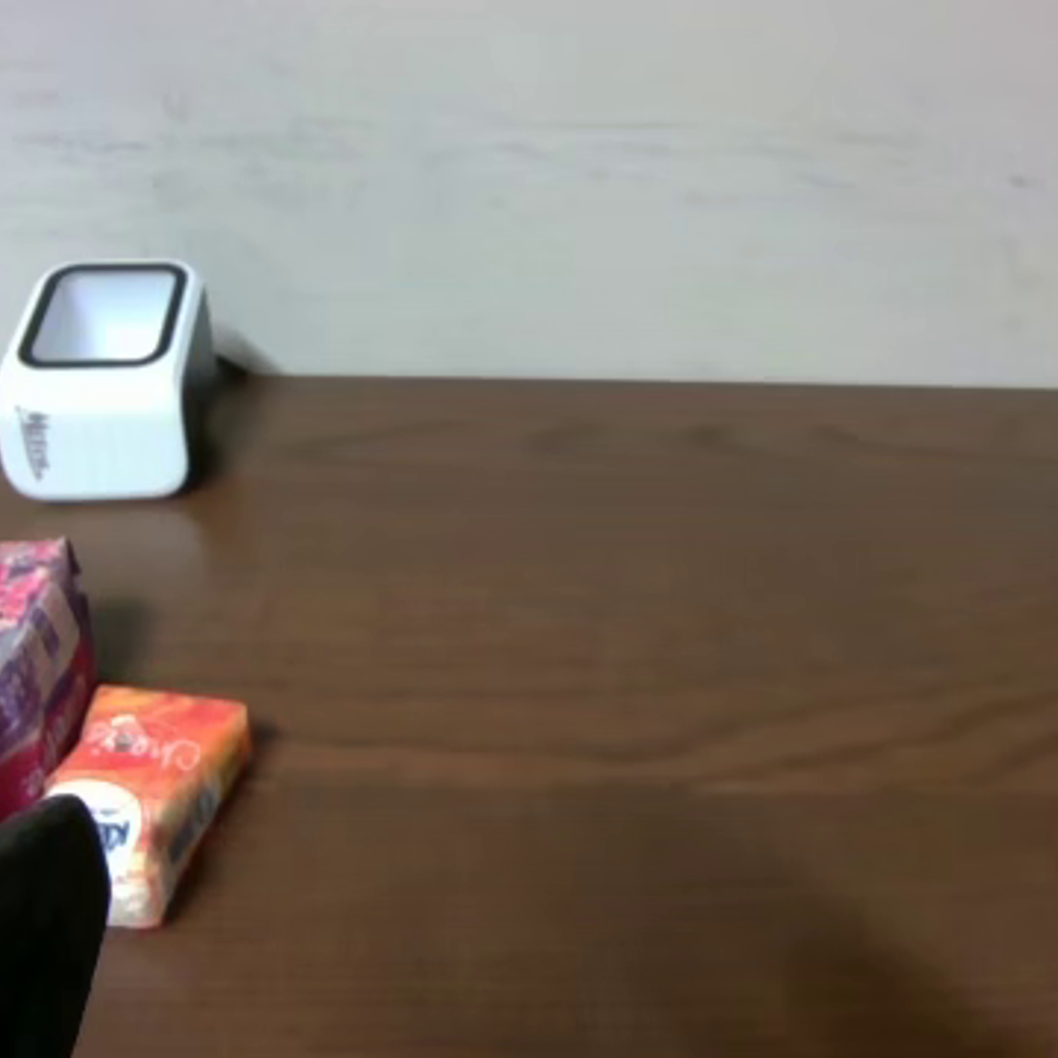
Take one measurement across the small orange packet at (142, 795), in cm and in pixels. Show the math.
Physical size ≈ 4.3 cm
Opposite edges: (69, 756), (203, 828)
Apparent size = sqrt((203 - 69)^2 + (828 - 756)^2) = 152 px
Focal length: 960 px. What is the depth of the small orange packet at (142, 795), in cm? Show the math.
Depth = focal length * physical size / apparent size = 960 * 4.3 / 152 = 27.2 cm
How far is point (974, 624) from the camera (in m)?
0.39
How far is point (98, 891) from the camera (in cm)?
9.3
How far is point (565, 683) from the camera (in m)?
0.36
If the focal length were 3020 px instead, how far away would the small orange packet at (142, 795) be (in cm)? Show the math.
Depth = focal length * physical size / apparent size = 3020 * 4.3 / 152 = 85.4 cm
